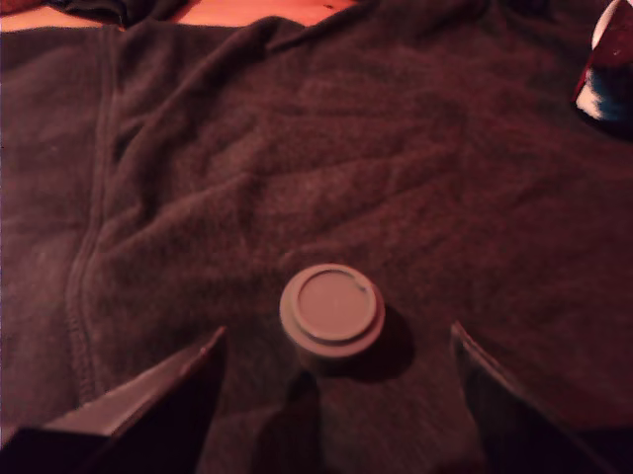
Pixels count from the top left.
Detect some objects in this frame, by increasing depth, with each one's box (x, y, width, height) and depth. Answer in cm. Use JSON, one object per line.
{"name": "white round lidded jar", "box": [280, 264, 106, 107], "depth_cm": 15.1}
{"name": "dark cloth garment", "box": [1, 0, 632, 473], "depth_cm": 22.3}
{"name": "red blue white cup", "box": [575, 0, 58, 139], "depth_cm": 30.9}

